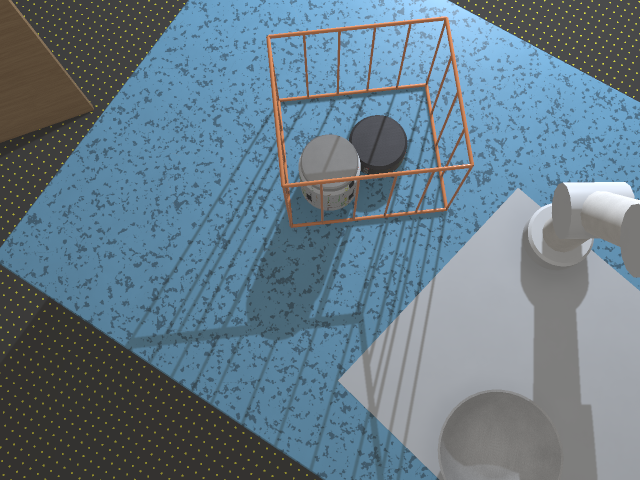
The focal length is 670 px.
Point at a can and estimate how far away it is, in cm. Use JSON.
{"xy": [379, 144], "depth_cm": 97.2}
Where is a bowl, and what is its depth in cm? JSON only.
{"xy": [499, 440], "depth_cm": 90.0}
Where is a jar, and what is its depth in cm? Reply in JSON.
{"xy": [329, 164], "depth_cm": 90.1}
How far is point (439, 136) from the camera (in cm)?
96.8
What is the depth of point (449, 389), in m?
0.921
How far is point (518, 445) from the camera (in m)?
0.898
